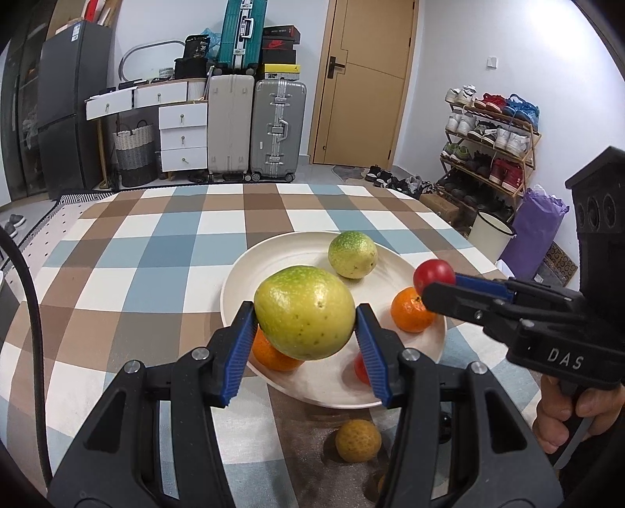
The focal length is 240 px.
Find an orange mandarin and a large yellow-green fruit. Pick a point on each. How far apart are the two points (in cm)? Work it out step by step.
Orange mandarin: pixel (270, 358), depth ≈ 17.6 cm
Large yellow-green fruit: pixel (305, 313), depth ≈ 10.2 cm
Difference in the image plane ≈ 6.7 cm
Depth difference = 17.6 - 10.2 = 7.4 cm
Straight-line distance = sqrt(difference in the image plane^2 + depth difference^2) = sqrt(6.7^2 + 7.4^2) = 10.0 cm
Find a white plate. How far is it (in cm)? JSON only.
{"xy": [242, 274], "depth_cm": 25.9}
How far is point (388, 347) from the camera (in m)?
0.080
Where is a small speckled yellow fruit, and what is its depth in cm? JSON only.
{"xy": [358, 440], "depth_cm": 12.4}
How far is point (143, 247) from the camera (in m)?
0.306
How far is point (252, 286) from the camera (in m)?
0.264
